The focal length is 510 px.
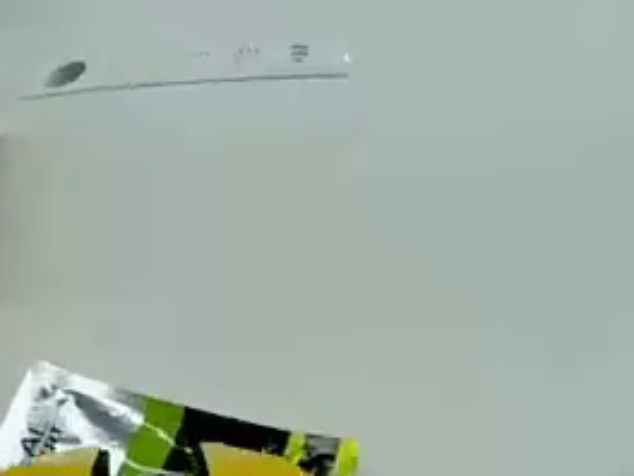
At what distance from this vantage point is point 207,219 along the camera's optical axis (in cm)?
28.0

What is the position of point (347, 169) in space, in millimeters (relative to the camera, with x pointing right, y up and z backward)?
(19, 40, -300)

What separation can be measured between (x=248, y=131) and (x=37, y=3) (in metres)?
0.450

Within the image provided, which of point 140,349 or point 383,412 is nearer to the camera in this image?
point 383,412

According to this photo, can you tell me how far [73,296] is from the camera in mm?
249

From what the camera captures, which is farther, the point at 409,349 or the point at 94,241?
the point at 94,241

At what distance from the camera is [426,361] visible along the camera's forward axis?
8.73 inches

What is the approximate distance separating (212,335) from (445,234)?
13.1 centimetres

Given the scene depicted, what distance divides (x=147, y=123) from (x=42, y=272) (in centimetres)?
13.7

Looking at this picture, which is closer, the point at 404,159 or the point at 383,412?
the point at 383,412

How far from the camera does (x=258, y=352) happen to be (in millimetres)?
227

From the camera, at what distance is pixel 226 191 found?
0.960ft

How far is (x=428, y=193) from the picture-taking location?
0.285 m

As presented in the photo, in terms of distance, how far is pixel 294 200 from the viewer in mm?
286

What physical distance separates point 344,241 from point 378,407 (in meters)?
0.090

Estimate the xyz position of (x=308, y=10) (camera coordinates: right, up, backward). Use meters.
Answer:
(0.003, 0.205, -0.434)

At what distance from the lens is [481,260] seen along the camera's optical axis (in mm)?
255

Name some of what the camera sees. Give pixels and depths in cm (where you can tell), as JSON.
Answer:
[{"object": "pouch", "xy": [99, 424], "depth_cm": 20.0}, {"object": "grey cable port strip", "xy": [207, 61]}]
